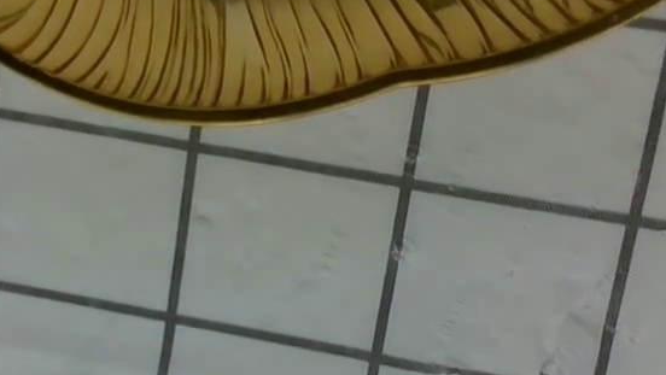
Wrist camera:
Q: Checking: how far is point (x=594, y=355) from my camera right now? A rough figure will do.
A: Point (x=594, y=355) appears at a camera distance of 24cm.
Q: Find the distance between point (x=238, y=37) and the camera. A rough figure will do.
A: The depth of point (x=238, y=37) is 22cm.
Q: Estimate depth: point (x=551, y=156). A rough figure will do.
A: In camera coordinates, point (x=551, y=156) has a depth of 23cm.
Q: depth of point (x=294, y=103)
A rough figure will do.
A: In camera coordinates, point (x=294, y=103) has a depth of 20cm.
